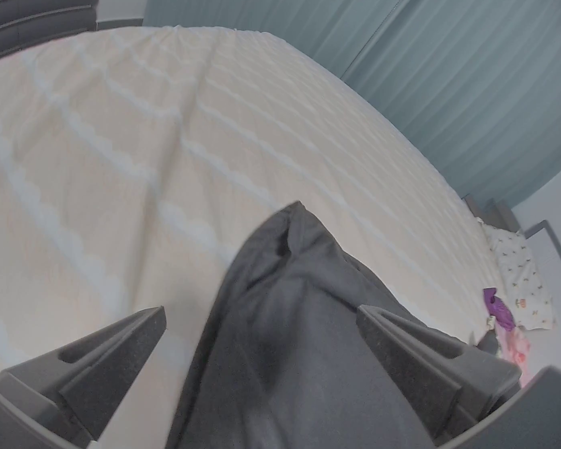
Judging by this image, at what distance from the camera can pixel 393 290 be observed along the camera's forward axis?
246 mm

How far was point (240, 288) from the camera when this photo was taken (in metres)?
0.143

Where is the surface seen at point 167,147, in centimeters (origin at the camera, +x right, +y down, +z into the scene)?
(-10.2, -6.9, 16.5)

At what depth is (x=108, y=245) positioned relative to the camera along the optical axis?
10.9 centimetres

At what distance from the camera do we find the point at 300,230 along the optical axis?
0.184 metres

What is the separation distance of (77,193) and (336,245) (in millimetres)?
228

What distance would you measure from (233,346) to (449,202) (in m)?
0.990

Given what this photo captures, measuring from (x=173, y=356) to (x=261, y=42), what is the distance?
0.863m

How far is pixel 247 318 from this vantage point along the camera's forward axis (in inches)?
5.35

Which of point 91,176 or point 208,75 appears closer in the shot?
point 91,176

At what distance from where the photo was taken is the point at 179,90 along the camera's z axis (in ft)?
0.712

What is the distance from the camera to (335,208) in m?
0.260

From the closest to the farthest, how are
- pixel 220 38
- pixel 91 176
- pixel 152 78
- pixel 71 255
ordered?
pixel 71 255 → pixel 91 176 → pixel 152 78 → pixel 220 38

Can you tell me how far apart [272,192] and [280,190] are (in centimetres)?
1.2

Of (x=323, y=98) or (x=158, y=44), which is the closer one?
(x=158, y=44)

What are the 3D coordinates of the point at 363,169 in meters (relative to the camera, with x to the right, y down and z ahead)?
(0.159, -0.102, 0.375)

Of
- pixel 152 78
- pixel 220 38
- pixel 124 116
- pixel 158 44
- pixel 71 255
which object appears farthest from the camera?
pixel 220 38

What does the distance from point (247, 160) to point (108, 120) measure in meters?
0.154

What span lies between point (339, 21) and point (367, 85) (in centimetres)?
41.4

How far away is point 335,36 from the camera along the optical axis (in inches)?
36.17

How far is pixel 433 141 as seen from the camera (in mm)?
1147

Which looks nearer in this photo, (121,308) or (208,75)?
(121,308)

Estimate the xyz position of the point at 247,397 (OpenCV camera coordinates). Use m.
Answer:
(-0.018, 0.109, 0.109)
